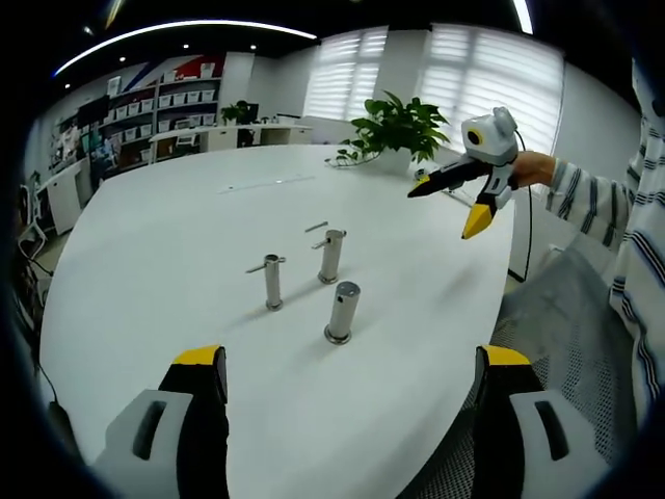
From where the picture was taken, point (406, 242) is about 400 millimeters away.
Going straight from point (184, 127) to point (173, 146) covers 475 millimeters.
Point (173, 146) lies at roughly 2885 millimeters from the camera.
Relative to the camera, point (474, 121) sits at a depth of 223 millimeters.
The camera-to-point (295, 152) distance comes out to 947 millimeters.
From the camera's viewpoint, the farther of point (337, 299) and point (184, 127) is point (184, 127).
